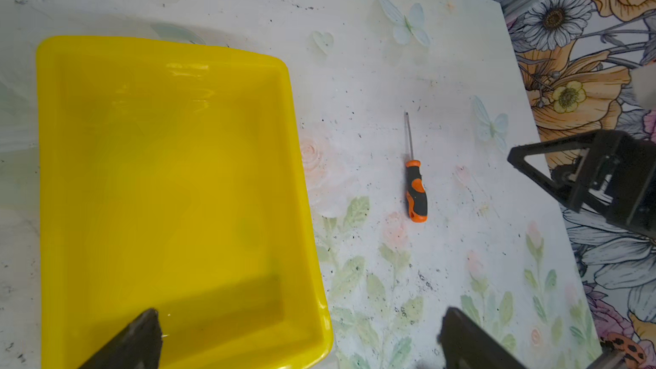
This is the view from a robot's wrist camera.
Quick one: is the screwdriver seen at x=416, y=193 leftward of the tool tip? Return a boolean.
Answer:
False
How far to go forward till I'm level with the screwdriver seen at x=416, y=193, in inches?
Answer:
The screwdriver seen at x=416, y=193 is 10.3 in ahead.
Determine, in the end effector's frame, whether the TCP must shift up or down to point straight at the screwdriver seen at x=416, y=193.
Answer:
In the gripper frame, the vertical direction toward the screwdriver seen at x=416, y=193 is down.
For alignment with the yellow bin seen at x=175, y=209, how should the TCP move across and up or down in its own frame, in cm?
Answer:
Aligning the claw with the yellow bin seen at x=175, y=209 in gripper coordinates takes 11.5 cm left and 6.5 cm down.
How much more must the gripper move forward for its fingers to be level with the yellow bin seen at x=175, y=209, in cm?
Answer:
Estimated 15.8 cm.
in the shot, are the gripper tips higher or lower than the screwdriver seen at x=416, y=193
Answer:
The gripper tips are lower in the shot.
